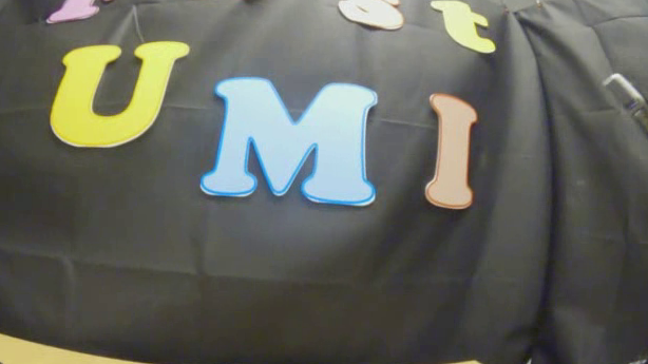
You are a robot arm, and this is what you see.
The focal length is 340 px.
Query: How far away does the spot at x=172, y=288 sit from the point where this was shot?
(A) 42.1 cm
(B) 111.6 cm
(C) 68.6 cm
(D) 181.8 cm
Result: C
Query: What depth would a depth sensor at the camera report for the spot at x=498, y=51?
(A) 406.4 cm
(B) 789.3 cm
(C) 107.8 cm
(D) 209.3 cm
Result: C
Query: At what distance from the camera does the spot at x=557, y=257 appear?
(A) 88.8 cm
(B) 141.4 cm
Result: A
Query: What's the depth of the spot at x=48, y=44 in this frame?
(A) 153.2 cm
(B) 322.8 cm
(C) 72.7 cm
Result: C
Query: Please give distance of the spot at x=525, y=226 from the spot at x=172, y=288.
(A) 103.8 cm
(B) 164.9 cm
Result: A
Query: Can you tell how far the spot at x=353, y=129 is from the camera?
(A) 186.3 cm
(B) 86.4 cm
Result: B
